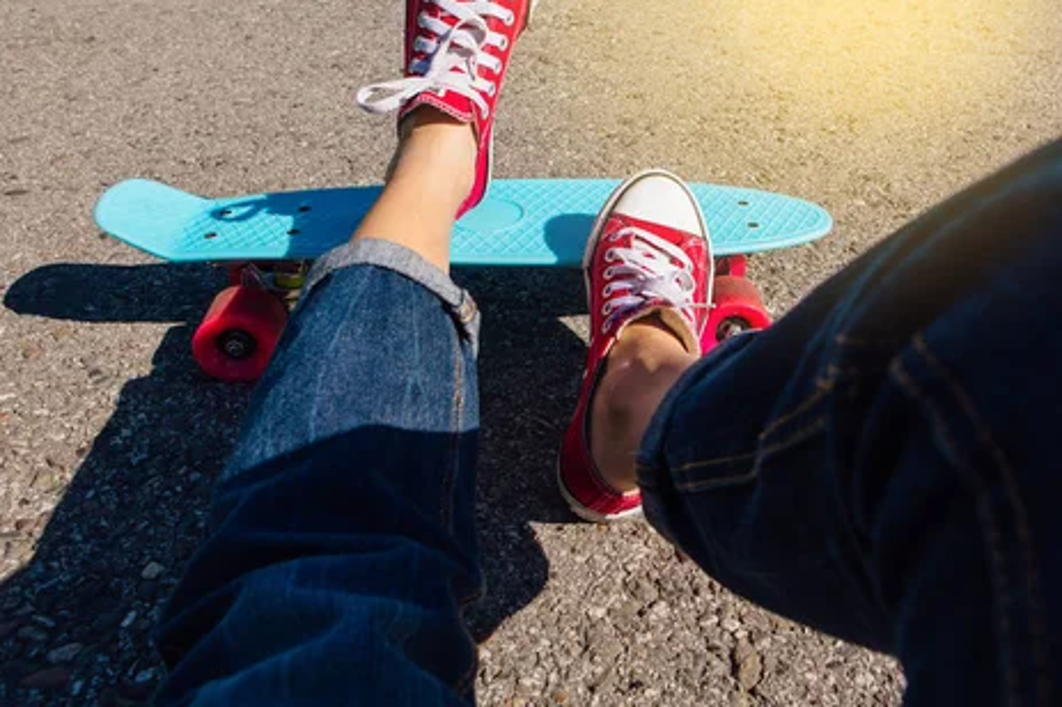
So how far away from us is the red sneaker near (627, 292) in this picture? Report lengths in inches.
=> 35.4 in.
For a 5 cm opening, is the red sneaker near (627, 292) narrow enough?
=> Nope.
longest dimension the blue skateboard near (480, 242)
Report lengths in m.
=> 0.523 m.
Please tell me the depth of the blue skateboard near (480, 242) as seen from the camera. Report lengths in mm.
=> 959 mm.
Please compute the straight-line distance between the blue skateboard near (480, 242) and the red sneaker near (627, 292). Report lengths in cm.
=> 12.5 cm.
